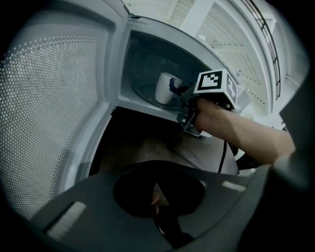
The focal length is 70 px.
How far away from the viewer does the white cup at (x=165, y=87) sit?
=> 21.4 centimeters
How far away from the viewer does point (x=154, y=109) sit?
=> 22.6 centimeters
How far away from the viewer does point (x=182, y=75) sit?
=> 34.3 centimeters
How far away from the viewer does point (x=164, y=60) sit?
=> 29.5 centimeters
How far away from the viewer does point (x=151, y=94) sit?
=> 28.2 centimeters
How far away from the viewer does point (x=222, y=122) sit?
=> 11.3 centimeters
